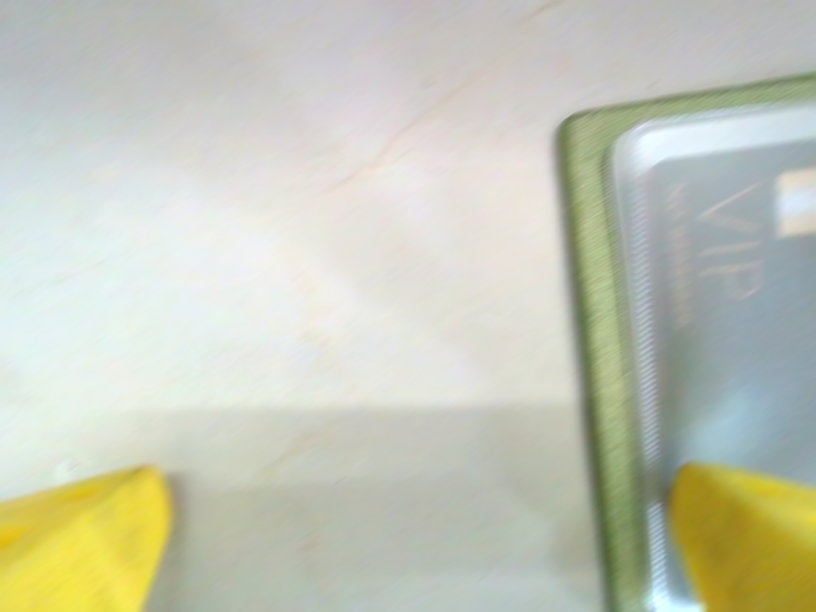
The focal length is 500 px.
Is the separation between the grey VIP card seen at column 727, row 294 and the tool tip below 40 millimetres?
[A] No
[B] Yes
A
